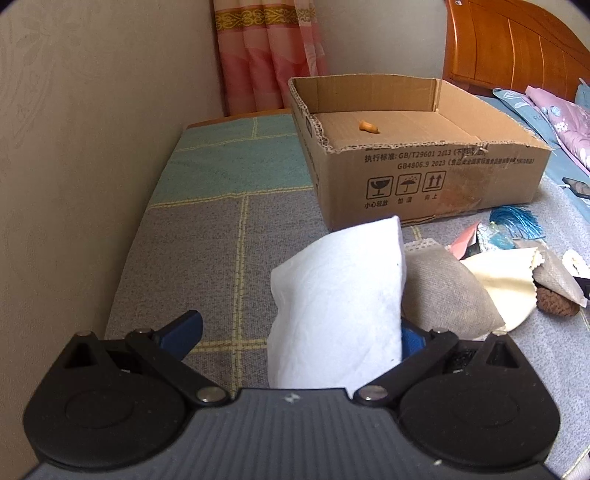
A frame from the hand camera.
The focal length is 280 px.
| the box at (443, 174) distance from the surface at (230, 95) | 72 centimetres. |
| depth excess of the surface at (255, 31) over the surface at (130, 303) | 39 centimetres. |
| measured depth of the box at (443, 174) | 19 centimetres. |
